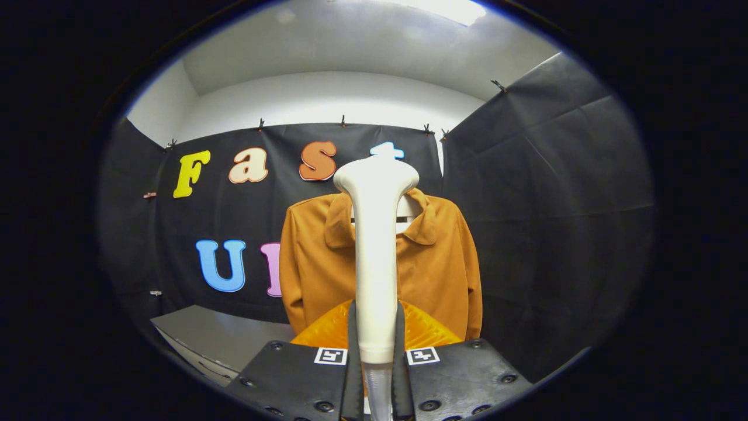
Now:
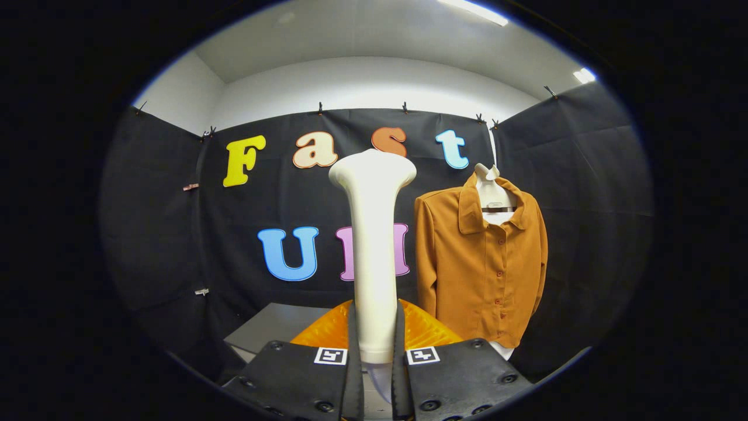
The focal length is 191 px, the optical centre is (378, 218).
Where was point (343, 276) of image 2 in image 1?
[269, 291]
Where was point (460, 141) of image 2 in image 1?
[399, 154]
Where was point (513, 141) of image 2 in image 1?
[461, 150]
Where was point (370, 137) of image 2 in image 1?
[300, 152]
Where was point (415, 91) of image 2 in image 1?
[362, 104]
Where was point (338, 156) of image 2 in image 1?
[268, 172]
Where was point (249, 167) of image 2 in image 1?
[194, 180]
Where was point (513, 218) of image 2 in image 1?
[409, 230]
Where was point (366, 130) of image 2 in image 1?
[298, 145]
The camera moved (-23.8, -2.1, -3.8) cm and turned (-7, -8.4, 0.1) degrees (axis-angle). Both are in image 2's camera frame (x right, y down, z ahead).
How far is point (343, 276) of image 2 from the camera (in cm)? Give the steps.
In image 1: (269, 291)
Lens distortion: too large to triangulate
Depth by eye ≈ 90.8 cm
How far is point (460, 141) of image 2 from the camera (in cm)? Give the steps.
In image 1: (399, 154)
Lens distortion: too large to triangulate
Depth by eye ≈ 105.4 cm
